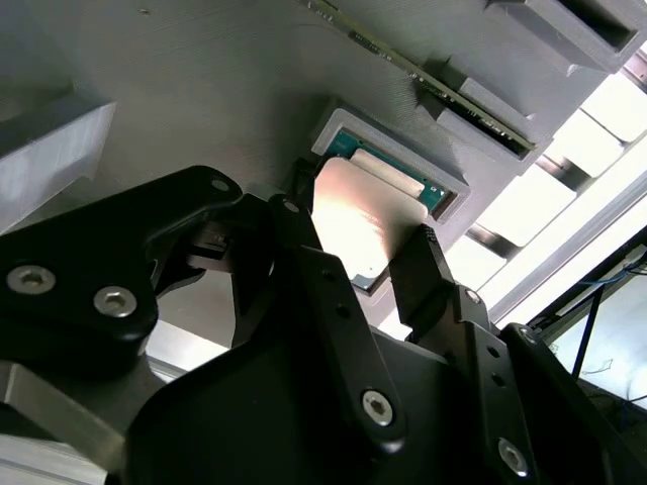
Q1. Which is nearer to us in this shot, pixel <237, 287> or pixel <274, 75>?
A1. pixel <237, 287>

Q2. how far is pixel <382, 368> from the cpu seen at <354, 206> in real life
Roughly is fine.
A2. 3 in

Q3. How far is the cpu seen at <354, 206> from where the picture was taken? Roughly is fine.
A3. 6 in

Q4. camera distance: pixel <574, 41> less than pixel <585, 93>?
A4. yes

Q5. Does pixel <485, 68> or pixel <382, 368> sit farther from the camera?
A5. pixel <485, 68>

Q6. What's the z-distance of pixel <425, 138> from the camera? Roughly is fine.
A6. 6 in

Q7. Please compute the straight-line distance between pixel <237, 287> and pixel <425, 138>. Roughly is fine.
A7. 3 in

Q8. In three-dimensional space, how far apart are pixel <274, 75> and pixel <574, 41>? Roughly is fine.
A8. 4 in

